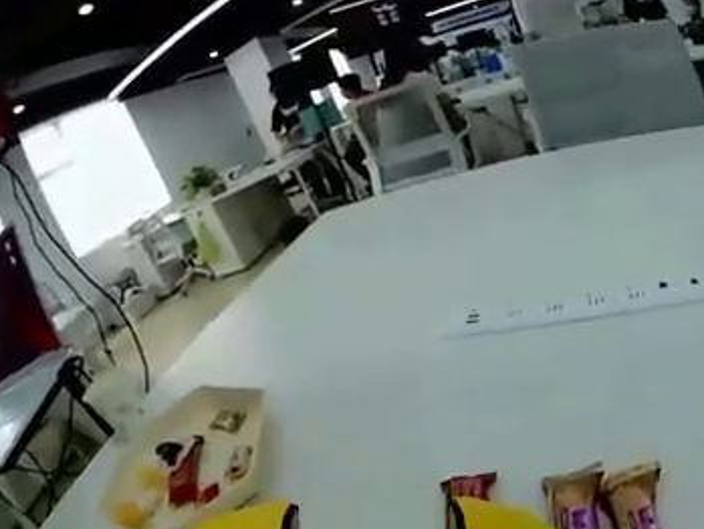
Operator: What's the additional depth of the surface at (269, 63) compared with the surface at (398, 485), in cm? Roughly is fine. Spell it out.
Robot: five hundred forty-four centimetres
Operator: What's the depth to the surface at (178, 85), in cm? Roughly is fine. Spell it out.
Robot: five hundred sixty centimetres
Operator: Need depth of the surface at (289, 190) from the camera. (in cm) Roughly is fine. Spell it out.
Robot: four hundred sixty-four centimetres
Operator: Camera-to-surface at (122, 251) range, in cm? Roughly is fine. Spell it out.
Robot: four hundred sixty-one centimetres
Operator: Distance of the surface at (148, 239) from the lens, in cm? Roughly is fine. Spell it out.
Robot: four hundred twenty-nine centimetres
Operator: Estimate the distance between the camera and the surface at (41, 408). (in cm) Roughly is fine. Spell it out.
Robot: forty-seven centimetres
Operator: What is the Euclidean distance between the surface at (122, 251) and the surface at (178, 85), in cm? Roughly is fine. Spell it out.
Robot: two hundred sixty-eight centimetres
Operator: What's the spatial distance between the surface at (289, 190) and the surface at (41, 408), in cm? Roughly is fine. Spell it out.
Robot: four hundred twenty-nine centimetres
